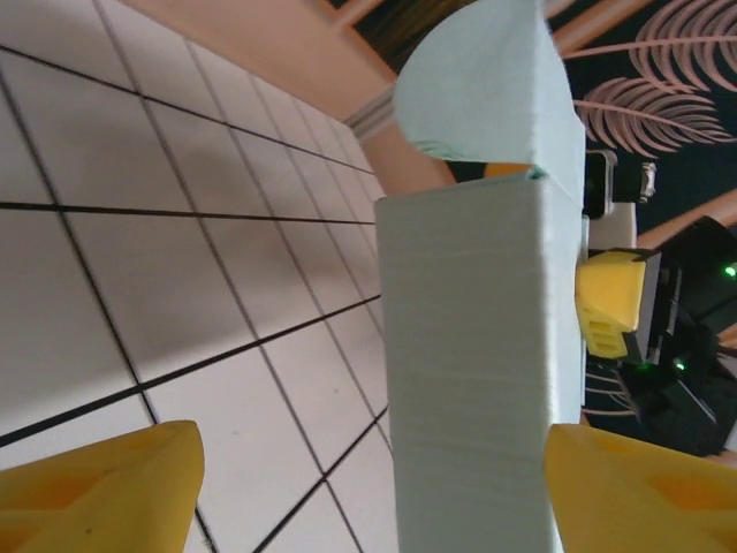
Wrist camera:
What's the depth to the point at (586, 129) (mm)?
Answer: Approximately 731 mm.
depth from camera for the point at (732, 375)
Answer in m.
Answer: Approximately 0.339 m.
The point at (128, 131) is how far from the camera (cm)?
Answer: Approximately 30.0 cm.
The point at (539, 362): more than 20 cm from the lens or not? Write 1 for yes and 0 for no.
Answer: 0
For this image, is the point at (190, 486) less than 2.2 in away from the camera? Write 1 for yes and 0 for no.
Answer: 0
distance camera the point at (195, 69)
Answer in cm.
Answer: Approximately 41.6 cm.
